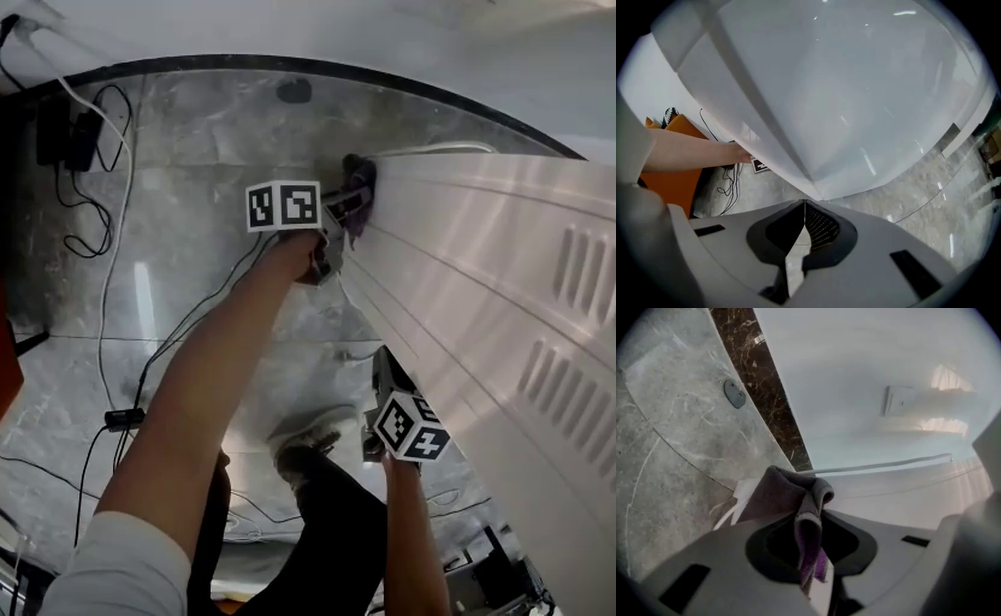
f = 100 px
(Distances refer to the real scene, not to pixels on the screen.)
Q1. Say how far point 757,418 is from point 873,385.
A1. Approximately 32.0 centimeters

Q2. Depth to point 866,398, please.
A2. Approximately 19.9 centimeters

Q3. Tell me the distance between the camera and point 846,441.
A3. Approximately 32.9 centimeters

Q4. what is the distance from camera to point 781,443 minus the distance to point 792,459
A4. Approximately -8.4 centimeters

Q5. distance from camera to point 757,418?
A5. Approximately 25.8 centimeters

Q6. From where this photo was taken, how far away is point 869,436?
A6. Approximately 29.3 centimeters

